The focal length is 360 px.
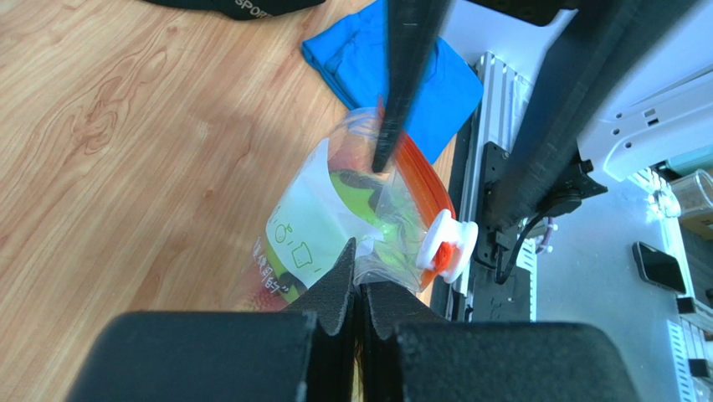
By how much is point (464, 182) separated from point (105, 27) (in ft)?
1.47

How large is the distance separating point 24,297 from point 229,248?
140 mm

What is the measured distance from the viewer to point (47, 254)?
26.0cm

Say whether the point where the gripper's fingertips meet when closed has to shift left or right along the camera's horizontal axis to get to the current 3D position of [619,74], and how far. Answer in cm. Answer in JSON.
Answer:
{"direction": "right", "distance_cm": 6.0}

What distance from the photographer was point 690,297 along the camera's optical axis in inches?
26.36

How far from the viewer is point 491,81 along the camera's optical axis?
2.073 ft

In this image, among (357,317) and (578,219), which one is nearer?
(357,317)

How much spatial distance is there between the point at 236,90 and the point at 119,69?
105 mm

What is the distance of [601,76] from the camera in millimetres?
82

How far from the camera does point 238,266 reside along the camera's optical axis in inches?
12.70

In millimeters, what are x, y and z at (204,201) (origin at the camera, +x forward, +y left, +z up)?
(327, 143, 3)

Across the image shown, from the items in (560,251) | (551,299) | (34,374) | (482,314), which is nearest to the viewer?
(34,374)

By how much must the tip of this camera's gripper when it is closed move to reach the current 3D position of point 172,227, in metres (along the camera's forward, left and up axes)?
(0.157, 0.161, -0.001)

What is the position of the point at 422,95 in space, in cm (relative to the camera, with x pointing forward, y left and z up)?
(49.0, -8.1, 14.9)

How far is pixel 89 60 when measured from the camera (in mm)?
319

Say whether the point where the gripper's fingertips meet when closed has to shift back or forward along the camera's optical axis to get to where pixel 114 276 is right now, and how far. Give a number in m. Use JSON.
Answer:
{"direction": "forward", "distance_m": 0.125}

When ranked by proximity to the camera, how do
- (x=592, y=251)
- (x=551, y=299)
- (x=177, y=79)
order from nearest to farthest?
1. (x=177, y=79)
2. (x=551, y=299)
3. (x=592, y=251)

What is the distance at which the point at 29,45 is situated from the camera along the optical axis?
301mm

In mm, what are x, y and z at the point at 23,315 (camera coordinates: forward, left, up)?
(243, 230, -75)

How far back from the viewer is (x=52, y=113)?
292mm

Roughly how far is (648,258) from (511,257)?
1.370ft

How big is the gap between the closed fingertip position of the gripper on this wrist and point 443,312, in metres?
0.31

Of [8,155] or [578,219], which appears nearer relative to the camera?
[8,155]

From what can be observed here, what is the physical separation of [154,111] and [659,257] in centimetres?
85.1

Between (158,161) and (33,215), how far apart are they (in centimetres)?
9.5

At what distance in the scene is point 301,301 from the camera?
8.8 centimetres
